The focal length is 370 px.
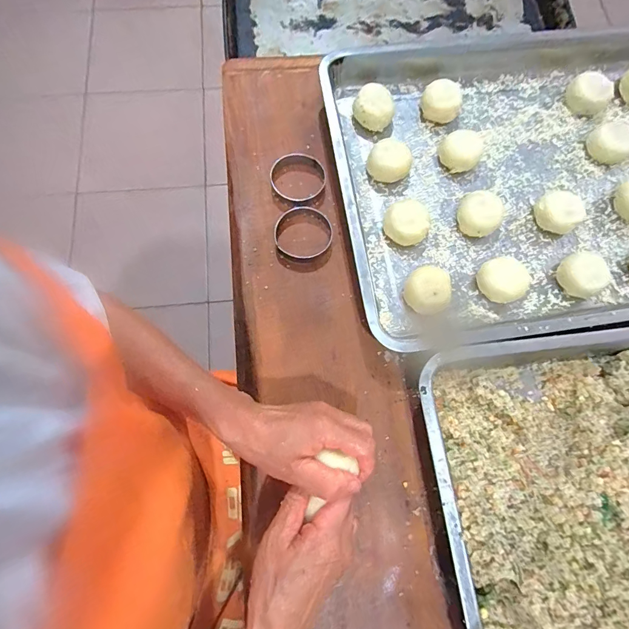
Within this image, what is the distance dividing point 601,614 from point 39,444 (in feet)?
1.320

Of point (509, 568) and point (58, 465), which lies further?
point (509, 568)

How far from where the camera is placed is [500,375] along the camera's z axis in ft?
1.285

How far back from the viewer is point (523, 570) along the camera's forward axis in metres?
0.294

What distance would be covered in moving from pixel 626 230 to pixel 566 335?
0.204 m

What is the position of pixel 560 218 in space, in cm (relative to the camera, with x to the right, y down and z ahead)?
(30.2, -11.8, 45.1)

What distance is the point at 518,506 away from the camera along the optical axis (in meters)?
0.317

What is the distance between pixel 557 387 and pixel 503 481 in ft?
0.423

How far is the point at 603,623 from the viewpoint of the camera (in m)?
0.267

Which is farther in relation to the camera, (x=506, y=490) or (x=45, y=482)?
(x=506, y=490)

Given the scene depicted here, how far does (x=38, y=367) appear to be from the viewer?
0.217 meters

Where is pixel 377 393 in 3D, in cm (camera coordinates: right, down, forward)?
(6.8, 8.5, 39.3)

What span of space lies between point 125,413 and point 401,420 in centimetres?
25.6

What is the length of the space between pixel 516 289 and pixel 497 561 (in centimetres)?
28.0

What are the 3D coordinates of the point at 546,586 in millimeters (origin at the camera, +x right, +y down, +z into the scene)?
(183, 214, 284)

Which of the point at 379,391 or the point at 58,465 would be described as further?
the point at 379,391

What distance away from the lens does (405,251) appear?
44.2 cm

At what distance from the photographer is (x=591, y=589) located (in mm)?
277

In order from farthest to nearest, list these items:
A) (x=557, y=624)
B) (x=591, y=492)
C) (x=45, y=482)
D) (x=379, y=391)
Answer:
(x=379, y=391) > (x=591, y=492) > (x=557, y=624) > (x=45, y=482)

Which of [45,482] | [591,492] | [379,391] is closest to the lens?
[45,482]

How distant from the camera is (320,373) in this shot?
40.5 centimetres

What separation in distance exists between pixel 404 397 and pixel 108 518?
10.75 inches

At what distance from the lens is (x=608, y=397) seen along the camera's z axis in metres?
0.374
